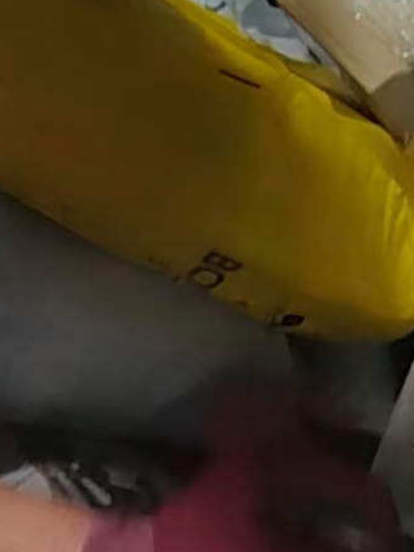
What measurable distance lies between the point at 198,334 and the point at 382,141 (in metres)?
0.196

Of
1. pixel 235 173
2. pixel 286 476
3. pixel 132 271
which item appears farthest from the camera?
pixel 132 271

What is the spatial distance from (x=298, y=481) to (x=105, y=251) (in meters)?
0.328

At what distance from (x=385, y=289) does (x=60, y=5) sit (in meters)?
0.294

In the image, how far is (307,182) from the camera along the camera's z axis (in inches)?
21.90

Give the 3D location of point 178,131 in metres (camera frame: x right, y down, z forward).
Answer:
(-0.018, -0.093, 0.522)

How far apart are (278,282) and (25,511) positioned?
0.272 meters

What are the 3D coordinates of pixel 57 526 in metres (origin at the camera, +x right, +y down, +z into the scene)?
(-0.063, 0.105, 0.353)

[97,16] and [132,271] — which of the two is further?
[132,271]

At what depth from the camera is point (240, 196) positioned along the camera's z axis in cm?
54.4

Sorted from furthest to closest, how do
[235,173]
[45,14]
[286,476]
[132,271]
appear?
[132,271] → [235,173] → [45,14] → [286,476]

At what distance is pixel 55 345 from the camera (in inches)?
21.52

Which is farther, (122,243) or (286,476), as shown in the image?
(122,243)

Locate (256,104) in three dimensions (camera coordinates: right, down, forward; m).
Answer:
(0.032, -0.112, 0.528)

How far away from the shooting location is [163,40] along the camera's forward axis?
512 millimetres

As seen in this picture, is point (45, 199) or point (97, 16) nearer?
point (97, 16)

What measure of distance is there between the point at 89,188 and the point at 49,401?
0.532 ft

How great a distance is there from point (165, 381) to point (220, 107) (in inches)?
7.69

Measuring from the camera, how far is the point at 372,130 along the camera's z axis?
1.883ft

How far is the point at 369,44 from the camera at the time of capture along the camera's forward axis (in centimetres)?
53.2

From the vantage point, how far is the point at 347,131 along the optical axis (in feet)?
1.859

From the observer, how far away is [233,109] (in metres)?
0.523

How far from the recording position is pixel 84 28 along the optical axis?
498 mm
